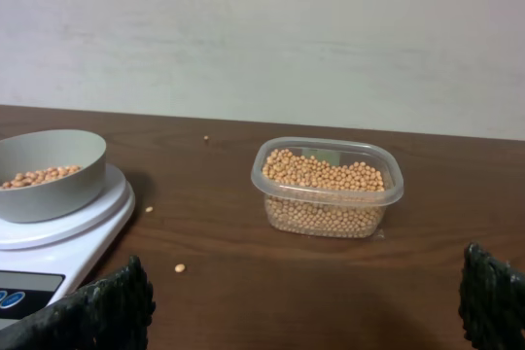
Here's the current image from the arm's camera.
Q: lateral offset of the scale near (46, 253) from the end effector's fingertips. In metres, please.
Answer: left 0.225 metres
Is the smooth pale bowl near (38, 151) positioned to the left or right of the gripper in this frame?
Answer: left
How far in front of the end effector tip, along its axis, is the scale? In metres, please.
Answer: 0.150 metres
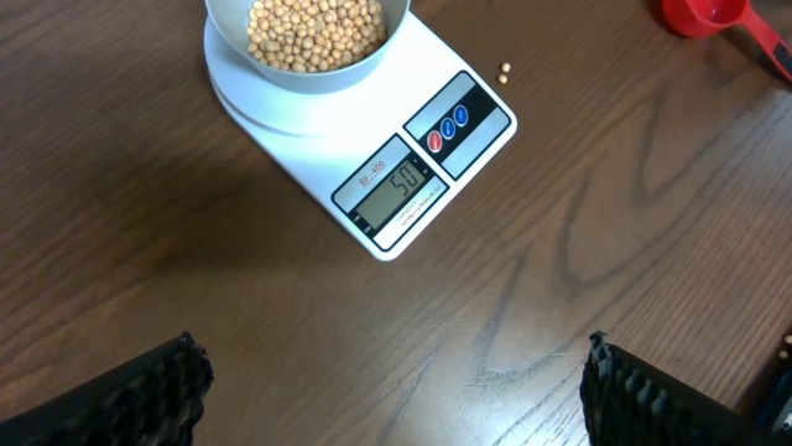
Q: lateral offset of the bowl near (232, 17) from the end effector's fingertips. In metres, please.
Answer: left 0.101 metres
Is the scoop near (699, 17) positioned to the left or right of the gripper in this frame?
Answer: right
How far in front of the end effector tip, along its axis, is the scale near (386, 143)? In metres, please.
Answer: 0.210 metres
